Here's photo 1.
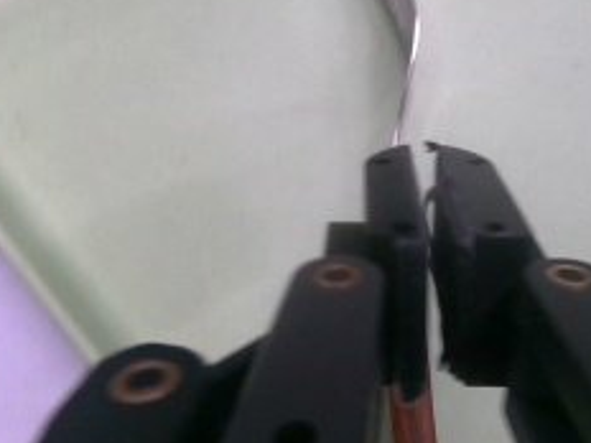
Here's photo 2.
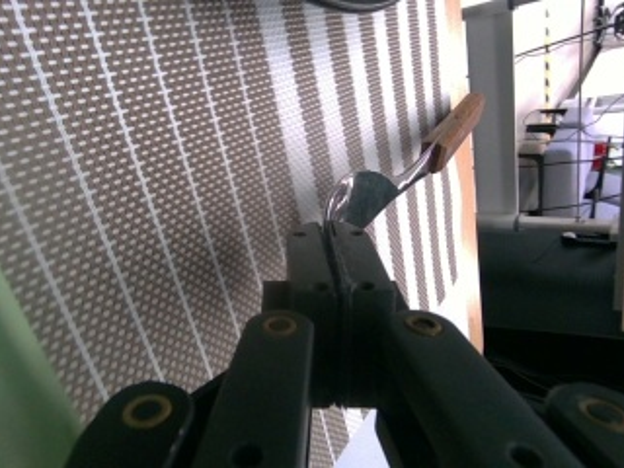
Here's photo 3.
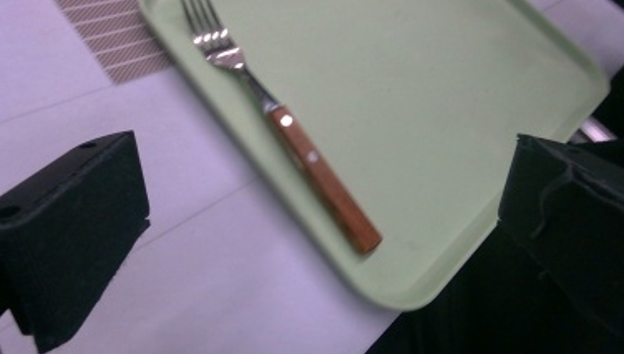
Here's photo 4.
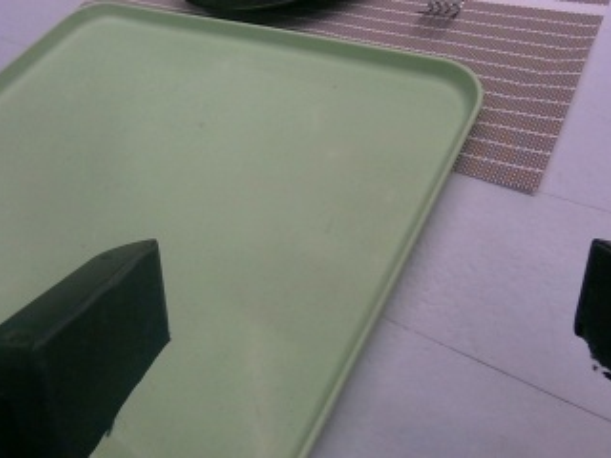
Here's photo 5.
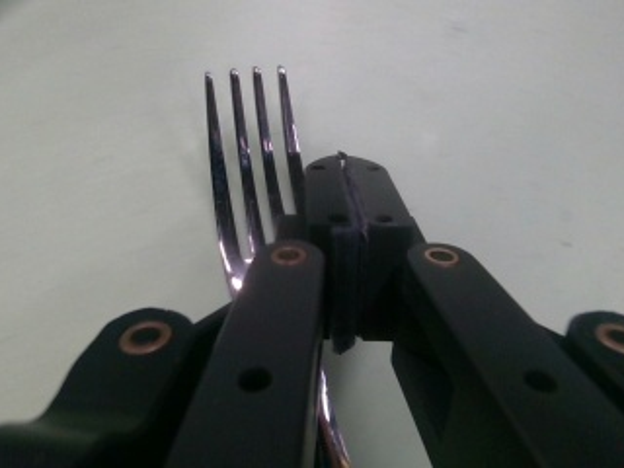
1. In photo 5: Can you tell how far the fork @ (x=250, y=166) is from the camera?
around 105mm
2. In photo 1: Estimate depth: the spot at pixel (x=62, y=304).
around 133mm
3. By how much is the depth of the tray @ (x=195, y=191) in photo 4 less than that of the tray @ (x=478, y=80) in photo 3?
65mm
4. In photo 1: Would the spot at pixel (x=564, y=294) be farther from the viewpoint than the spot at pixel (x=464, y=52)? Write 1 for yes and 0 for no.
0
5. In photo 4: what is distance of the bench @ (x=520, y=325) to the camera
around 170mm
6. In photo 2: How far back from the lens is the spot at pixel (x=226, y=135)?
around 102mm
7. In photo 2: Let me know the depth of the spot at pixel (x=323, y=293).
around 83mm
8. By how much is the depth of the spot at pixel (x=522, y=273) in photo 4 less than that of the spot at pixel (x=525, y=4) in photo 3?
219mm
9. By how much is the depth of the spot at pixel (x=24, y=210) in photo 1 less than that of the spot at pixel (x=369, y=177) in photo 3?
89mm
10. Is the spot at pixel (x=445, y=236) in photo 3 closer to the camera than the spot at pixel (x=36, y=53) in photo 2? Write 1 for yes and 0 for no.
0
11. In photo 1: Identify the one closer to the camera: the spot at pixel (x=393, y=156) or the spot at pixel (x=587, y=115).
the spot at pixel (x=393, y=156)
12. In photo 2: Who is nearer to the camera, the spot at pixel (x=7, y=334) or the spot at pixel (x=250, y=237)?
the spot at pixel (x=7, y=334)
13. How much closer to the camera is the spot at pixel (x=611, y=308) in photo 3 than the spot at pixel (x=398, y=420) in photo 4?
101mm
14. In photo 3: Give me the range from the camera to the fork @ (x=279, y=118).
around 215mm
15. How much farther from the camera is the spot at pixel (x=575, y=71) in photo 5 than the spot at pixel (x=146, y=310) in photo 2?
45mm
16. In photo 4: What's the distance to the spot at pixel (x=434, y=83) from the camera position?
around 248mm
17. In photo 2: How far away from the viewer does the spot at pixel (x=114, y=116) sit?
around 79mm
